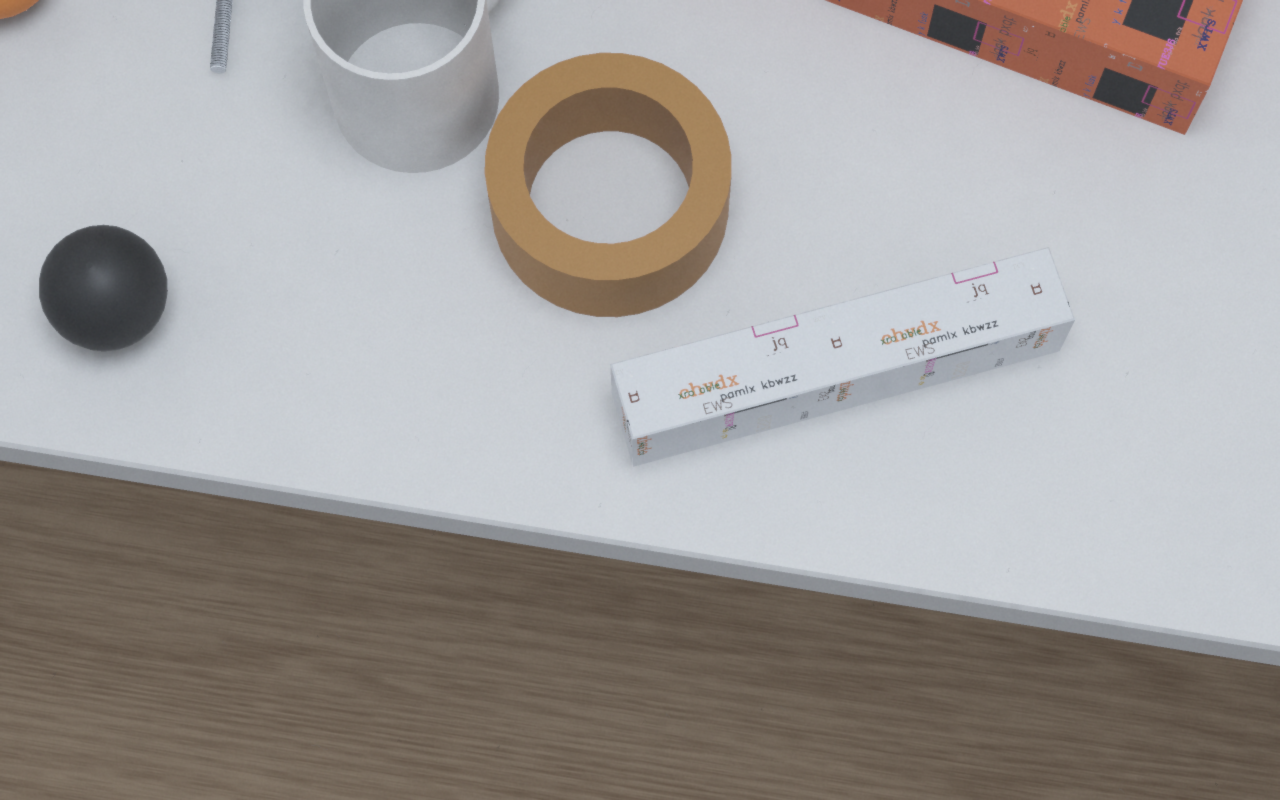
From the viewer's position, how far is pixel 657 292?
1074 millimetres

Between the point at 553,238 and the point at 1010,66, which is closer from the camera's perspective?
the point at 553,238

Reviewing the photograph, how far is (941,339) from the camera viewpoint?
3.416ft

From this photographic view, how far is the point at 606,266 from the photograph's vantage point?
1048 millimetres

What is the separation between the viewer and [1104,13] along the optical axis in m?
1.08

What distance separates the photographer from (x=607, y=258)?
3.442 ft

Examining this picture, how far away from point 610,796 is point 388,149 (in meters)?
0.77

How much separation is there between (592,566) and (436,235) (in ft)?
2.35

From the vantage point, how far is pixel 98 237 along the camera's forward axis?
1.05 metres

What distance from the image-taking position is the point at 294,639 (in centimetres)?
177.3

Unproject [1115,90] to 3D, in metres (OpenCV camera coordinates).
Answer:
(0.221, -0.144, 1.105)

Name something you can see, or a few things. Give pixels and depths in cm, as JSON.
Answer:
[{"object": "ball", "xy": [103, 288], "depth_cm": 104.0}]

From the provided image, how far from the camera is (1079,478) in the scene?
1.07 meters

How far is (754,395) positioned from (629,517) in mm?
82

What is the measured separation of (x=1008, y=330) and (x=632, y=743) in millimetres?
778

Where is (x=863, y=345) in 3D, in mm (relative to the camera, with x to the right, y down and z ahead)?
(98, -24, 1041)
